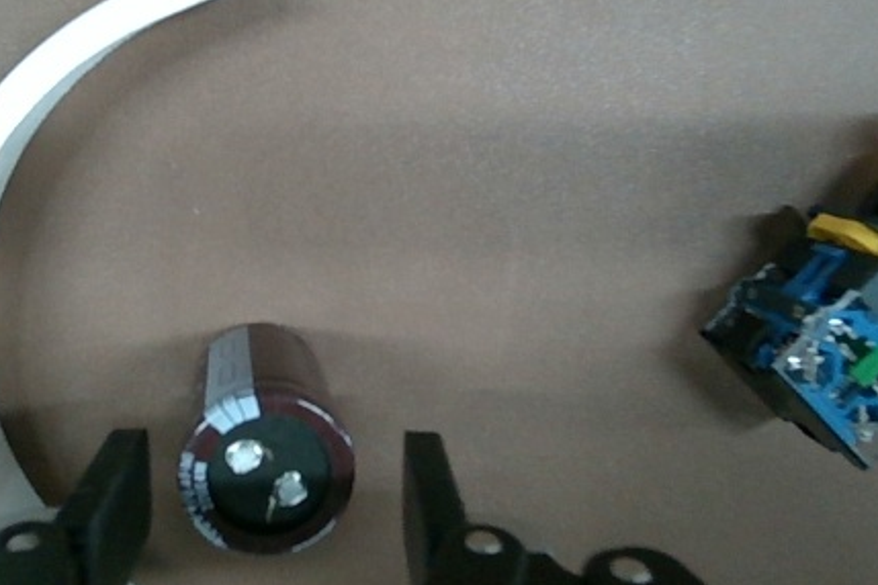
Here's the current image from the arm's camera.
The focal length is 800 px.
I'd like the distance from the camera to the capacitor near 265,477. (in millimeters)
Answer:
From the viewpoint of this photo, the capacitor near 265,477 is 134 mm away.
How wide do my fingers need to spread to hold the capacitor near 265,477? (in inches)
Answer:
The width of the capacitor near 265,477 is 1.1 in.
